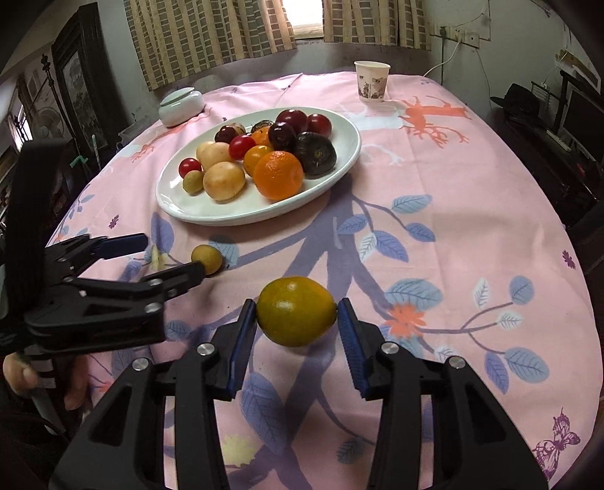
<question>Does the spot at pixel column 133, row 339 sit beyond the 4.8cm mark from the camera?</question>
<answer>Yes</answer>
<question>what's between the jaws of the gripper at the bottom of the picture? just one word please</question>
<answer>fruit</answer>
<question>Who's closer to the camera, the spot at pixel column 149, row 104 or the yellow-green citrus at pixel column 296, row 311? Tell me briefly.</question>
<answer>It's the yellow-green citrus at pixel column 296, row 311.</answer>
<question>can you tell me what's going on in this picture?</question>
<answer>a black gripper is holding a yellow-green fruit over a table with a pink leafy tablecloth, with a plate of assorted fruit behind it and another gripper on the left near a smaller round fruit.</answer>
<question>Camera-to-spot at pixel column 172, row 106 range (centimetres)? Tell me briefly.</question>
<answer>It's roughly 46.8cm from the lens.</answer>
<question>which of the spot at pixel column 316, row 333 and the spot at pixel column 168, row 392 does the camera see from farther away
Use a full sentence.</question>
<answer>The spot at pixel column 316, row 333 is the farther one.</answer>
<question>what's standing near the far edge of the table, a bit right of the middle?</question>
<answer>it's a small patterned cup, probably a paper one.</answer>
